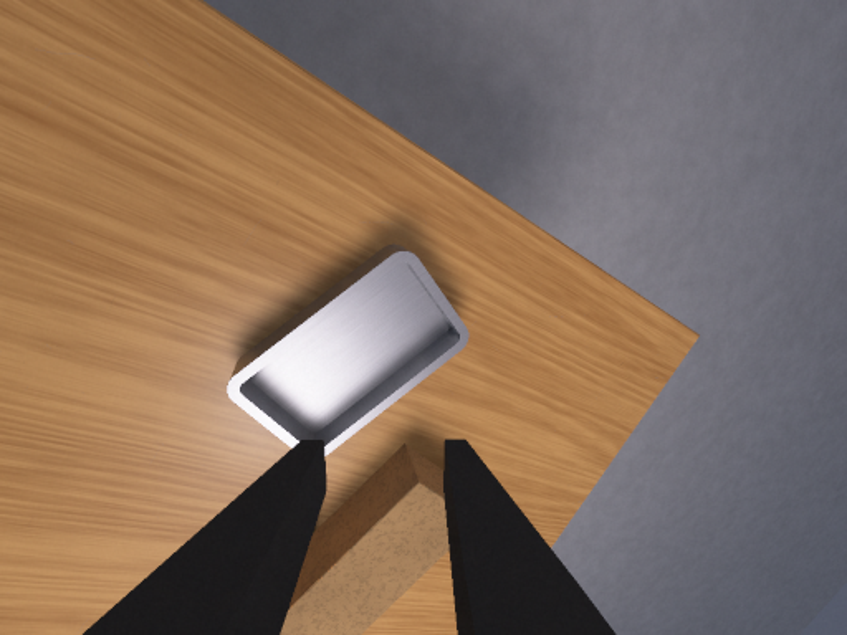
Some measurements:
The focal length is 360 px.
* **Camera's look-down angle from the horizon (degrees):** 64°
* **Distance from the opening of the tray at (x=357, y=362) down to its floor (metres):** 0.024 metres
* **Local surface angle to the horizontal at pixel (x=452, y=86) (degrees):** 0°
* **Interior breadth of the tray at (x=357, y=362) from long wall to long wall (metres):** 0.080 metres
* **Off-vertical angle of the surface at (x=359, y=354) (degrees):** 90°
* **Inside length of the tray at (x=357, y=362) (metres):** 0.145 metres
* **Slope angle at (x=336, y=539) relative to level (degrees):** 90°
